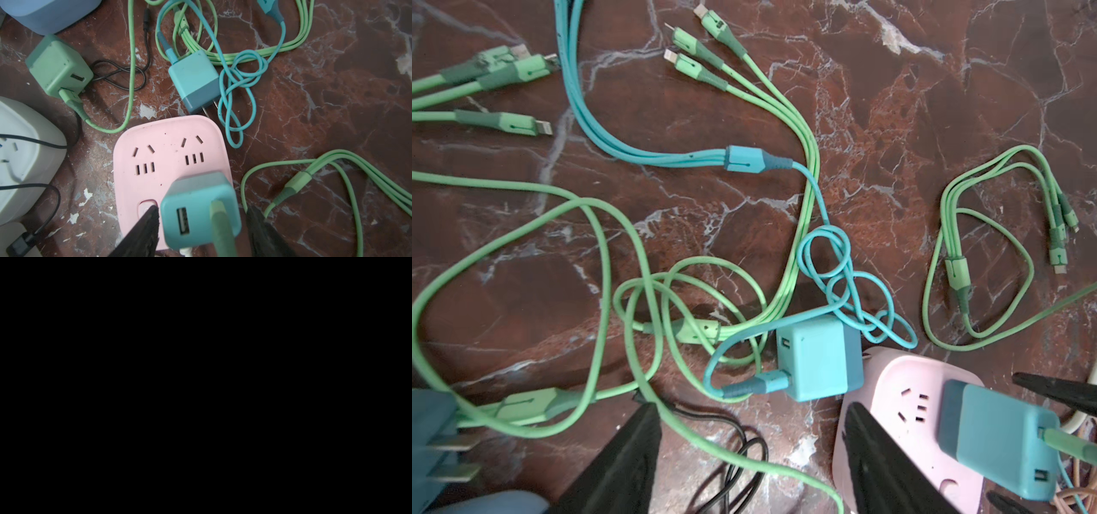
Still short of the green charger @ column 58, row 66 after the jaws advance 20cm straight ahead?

nope

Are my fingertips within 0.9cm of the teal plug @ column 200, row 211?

nope

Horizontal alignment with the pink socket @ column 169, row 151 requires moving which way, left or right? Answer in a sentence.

From the hand's current position, the pink socket @ column 169, row 151 is to the left.

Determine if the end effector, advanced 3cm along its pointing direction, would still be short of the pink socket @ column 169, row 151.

yep

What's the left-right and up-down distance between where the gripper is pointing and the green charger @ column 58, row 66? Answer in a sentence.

The sideways and vertical offset from the gripper's axis to the green charger @ column 58, row 66 is 12.9cm left and 7.6cm up.

